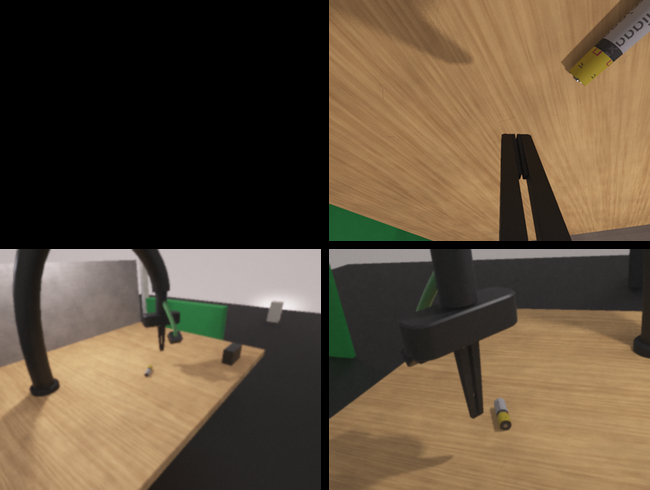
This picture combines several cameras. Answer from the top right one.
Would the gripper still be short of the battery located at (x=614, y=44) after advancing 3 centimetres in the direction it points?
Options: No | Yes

Yes

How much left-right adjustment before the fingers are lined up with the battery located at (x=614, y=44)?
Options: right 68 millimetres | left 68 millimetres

right 68 millimetres

